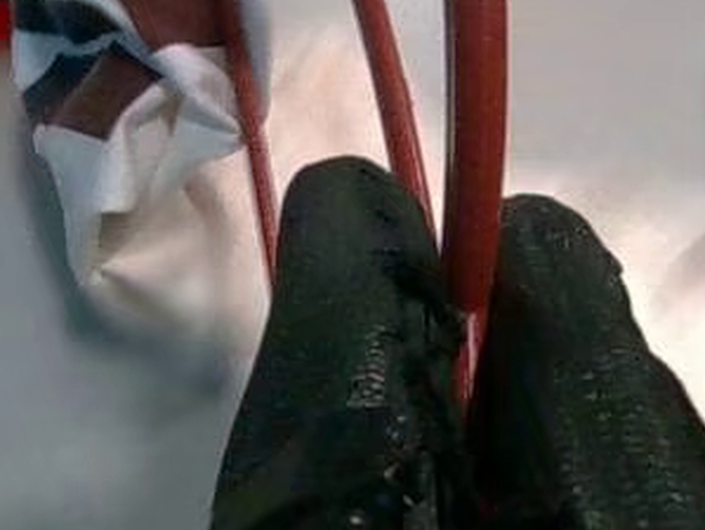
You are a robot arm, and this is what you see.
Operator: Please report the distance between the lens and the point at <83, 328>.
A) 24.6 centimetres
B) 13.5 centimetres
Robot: A) 24.6 centimetres
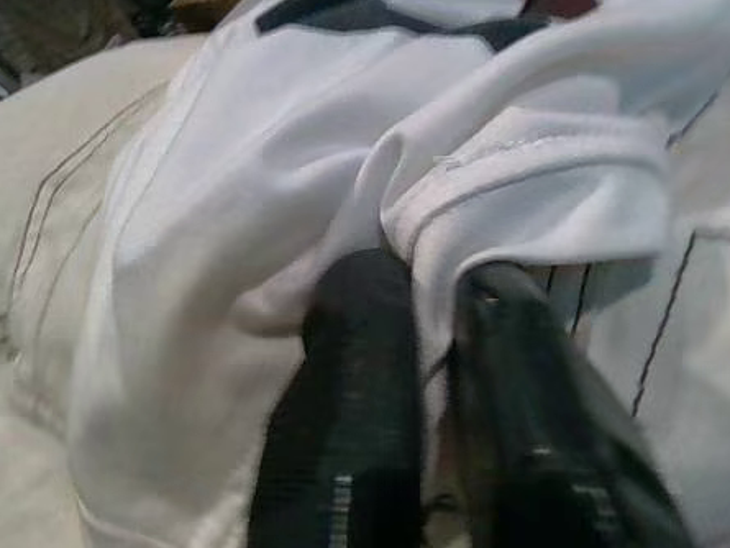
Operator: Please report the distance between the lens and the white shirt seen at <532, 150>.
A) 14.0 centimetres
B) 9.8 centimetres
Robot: B) 9.8 centimetres
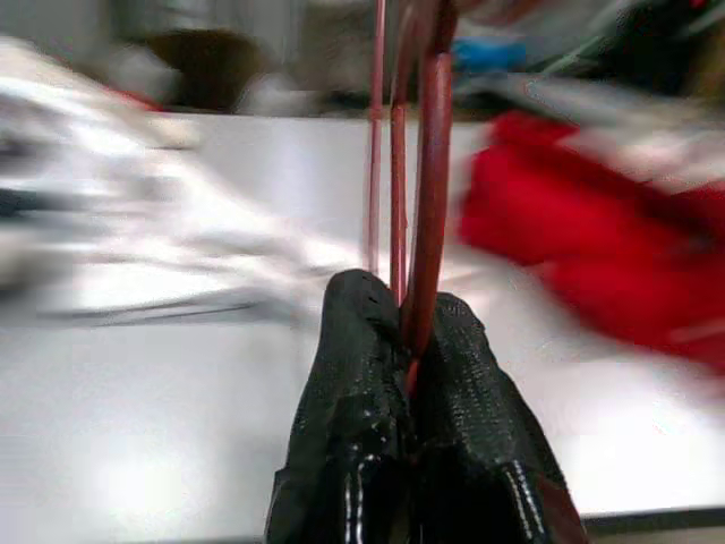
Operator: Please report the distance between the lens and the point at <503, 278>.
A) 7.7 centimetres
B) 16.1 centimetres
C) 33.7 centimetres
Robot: C) 33.7 centimetres
